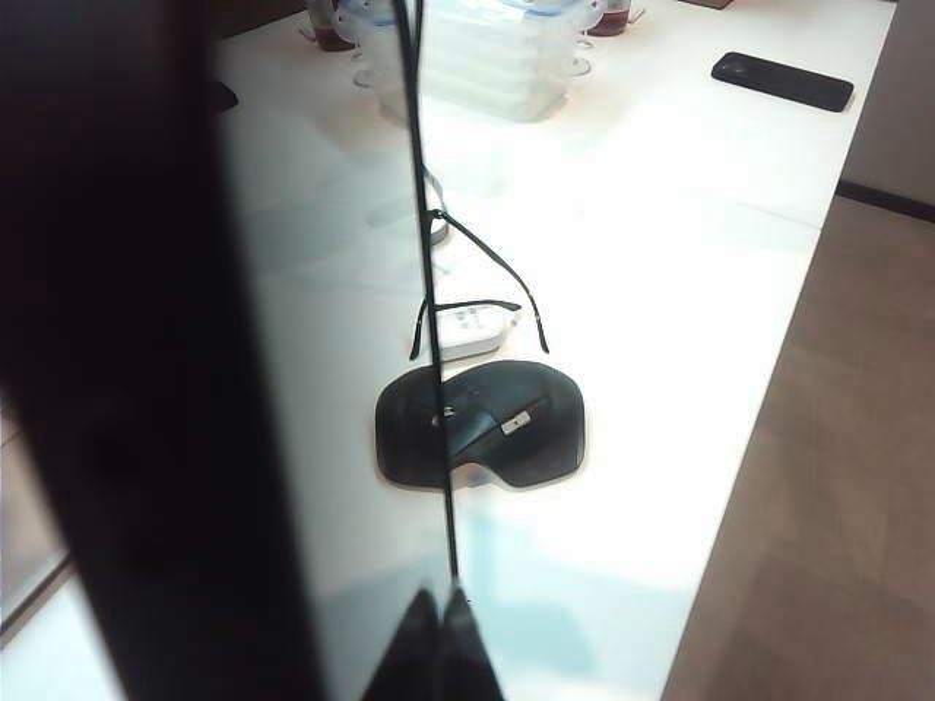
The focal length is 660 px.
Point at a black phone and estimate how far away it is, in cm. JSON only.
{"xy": [738, 69], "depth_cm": 85.8}
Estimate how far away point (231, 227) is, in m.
0.548
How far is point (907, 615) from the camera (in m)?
1.115
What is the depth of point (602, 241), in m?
0.575
